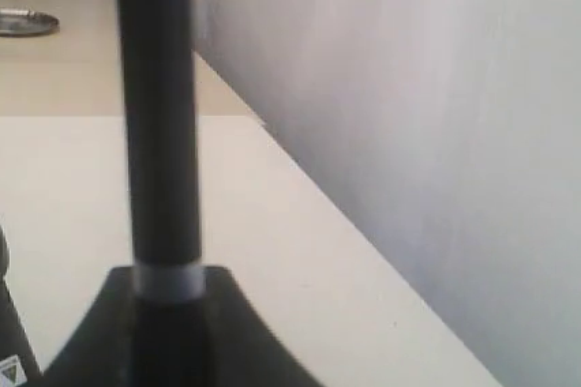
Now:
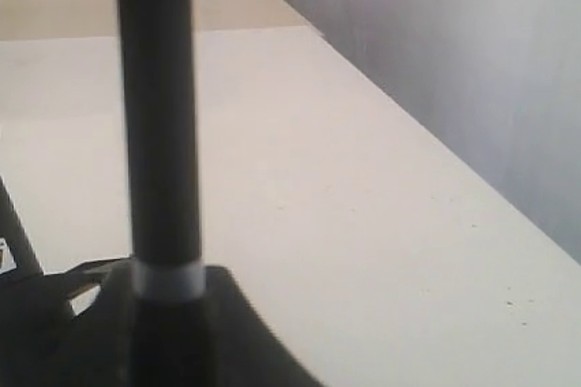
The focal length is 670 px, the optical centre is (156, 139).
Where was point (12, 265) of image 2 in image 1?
[24, 378]
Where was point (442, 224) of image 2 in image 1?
[367, 321]
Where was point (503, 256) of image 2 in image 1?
[417, 354]
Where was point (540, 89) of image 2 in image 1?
[449, 199]
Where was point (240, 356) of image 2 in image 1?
on the gripper
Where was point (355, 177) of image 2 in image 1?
[293, 273]
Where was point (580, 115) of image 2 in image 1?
[481, 226]
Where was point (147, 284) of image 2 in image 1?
on the gripper
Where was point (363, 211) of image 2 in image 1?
[300, 307]
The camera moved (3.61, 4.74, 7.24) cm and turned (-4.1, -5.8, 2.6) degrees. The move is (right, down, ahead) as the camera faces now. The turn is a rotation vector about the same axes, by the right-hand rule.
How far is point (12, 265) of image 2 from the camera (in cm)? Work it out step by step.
Same point in image 1: (24, 378)
Lens distortion: small
Corrected for the turn = (24, 378) rotated by (4.1, 5.8, -2.6) degrees = (105, 326)
Shift in x = 105 - 12 = 93 px
Pixels from centre = 105 - 156 = -51 px
Depth = (focal length * move right - pixels from centre * move ahead) / shift = (670 * 3.61 - (-51) * 7.24) / 93 = (2418.7 - (-369.24)) / 93 = 2787.94 / 93 = 30.0 cm
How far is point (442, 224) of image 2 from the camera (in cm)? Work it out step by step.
Same point in image 1: (367, 321)
Lens distortion: small
Corrected for the turn = (367, 321) rotated by (4.1, 5.8, -2.6) degrees = (447, 265)
Shift in y = 265 - 224 = 41 px
Pixels from centre = 265 - 139 = 126 px
Depth = (focal length * move down - pixels from centre * move ahead) / shift = (670 * 4.74 - 126 * 7.24) / 41 = (3175.8 - 912.24) / 41 = 2263.56 / 41 = 55.2 cm
